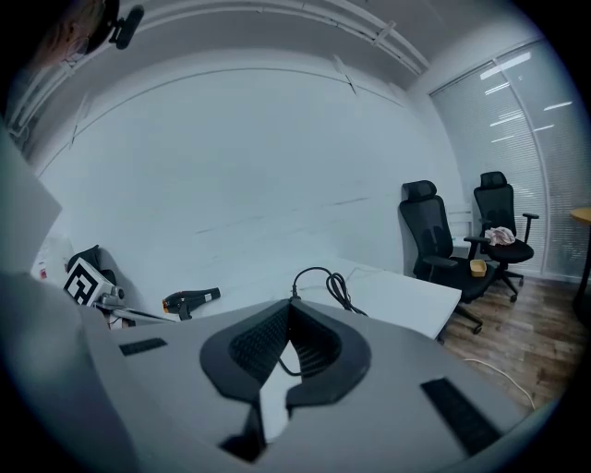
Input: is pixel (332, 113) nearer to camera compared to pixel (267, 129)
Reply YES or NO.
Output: NO
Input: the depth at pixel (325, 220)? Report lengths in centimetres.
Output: around 76.1cm
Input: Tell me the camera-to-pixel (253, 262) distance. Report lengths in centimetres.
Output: around 65.1cm
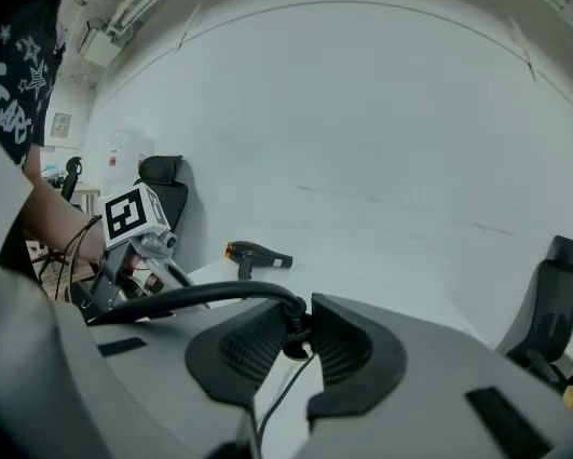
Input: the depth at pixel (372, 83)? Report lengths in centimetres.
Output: around 43.2cm
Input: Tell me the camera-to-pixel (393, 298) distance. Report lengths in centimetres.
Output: around 46.4cm
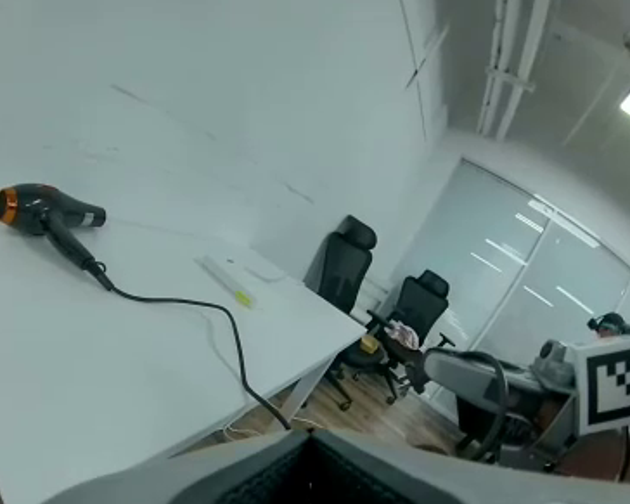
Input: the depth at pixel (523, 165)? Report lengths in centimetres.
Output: around 228.0cm
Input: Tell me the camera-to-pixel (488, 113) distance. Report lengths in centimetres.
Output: around 213.5cm
